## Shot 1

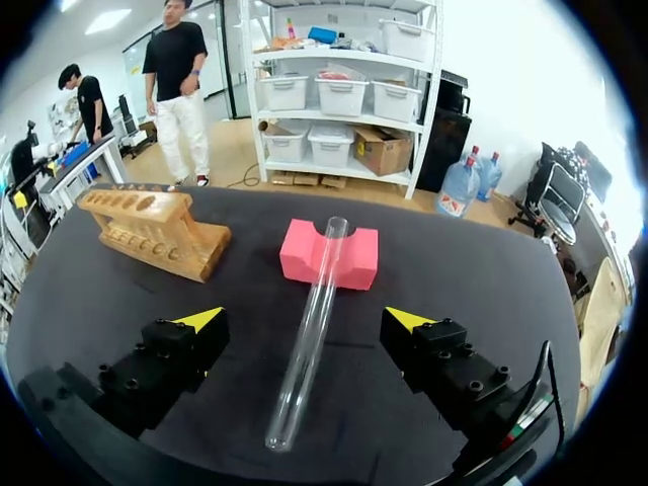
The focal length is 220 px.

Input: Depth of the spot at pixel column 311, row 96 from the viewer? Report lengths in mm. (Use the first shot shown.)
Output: 1263 millimetres.
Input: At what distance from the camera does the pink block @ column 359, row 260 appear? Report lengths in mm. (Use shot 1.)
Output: 165 millimetres.
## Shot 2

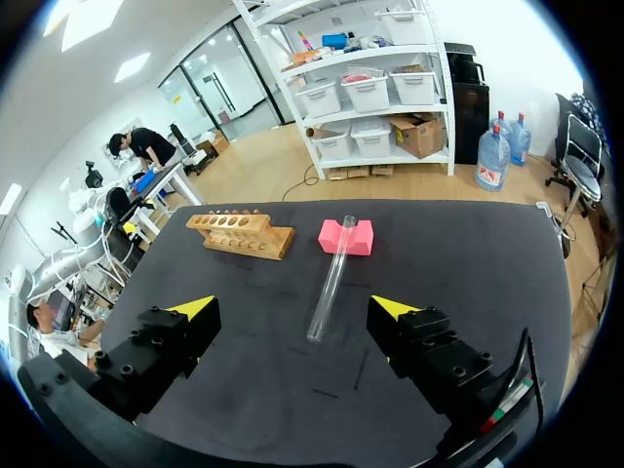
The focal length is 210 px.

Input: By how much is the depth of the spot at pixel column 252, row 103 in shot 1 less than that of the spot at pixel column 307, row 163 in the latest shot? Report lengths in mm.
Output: 992 millimetres.
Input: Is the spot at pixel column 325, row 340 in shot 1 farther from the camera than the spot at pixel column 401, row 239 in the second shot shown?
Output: No.
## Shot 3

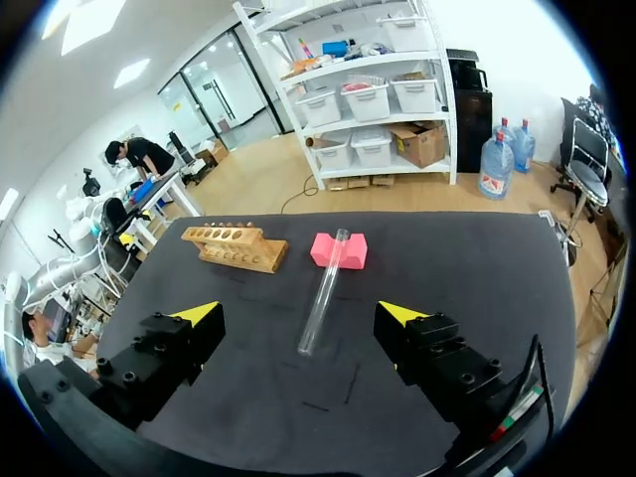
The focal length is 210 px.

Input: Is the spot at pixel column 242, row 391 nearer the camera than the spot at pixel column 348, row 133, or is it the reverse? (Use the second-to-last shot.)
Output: The spot at pixel column 242, row 391.
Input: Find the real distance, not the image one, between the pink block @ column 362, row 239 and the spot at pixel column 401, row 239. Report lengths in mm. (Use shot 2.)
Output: 76 millimetres.
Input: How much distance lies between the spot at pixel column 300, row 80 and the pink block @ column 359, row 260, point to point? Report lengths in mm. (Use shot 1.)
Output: 1290 millimetres.
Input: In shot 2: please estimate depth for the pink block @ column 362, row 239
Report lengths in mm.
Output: 292 millimetres.
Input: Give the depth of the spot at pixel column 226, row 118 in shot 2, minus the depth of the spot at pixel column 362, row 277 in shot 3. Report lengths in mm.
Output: 3786 millimetres.
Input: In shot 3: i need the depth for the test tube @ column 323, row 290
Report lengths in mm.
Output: 301 millimetres.
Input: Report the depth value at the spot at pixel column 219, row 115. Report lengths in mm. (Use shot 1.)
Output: 3131 millimetres.
